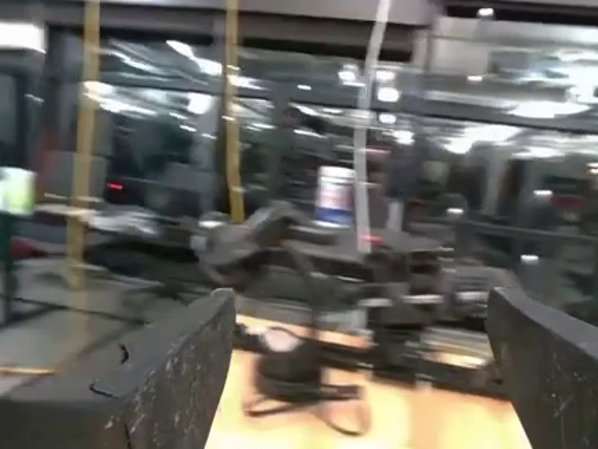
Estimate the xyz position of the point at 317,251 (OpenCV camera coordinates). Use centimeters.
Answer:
(5.3, 7.3, 120.7)

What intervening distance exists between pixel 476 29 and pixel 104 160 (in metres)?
3.170

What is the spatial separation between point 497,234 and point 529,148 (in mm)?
715

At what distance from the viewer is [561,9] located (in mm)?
3060

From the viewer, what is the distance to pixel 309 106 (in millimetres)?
3576

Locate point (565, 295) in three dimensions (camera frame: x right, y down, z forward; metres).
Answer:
(2.214, 0.592, 3.568)

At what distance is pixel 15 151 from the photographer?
3.939 meters

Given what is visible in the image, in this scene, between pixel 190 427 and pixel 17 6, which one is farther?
pixel 17 6

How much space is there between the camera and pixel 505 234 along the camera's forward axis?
352.8 centimetres

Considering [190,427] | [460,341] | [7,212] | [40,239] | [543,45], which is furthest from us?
[40,239]

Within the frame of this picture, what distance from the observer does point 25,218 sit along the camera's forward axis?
2280 mm

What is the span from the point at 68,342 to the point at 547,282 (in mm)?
3528

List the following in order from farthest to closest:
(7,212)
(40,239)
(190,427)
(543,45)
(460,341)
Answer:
1. (40,239)
2. (543,45)
3. (7,212)
4. (460,341)
5. (190,427)

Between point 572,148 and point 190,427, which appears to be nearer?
point 190,427

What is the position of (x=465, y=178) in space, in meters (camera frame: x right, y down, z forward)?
(1.338, -0.370, 3.515)

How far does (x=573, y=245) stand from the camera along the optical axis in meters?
3.450

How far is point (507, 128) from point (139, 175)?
118.66 inches

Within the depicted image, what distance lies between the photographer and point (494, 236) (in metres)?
3.548

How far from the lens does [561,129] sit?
3.317 m

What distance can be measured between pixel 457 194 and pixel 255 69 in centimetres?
190.7

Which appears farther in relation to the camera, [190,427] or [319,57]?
[319,57]

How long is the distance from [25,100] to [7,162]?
21.65 inches

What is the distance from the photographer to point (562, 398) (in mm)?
75
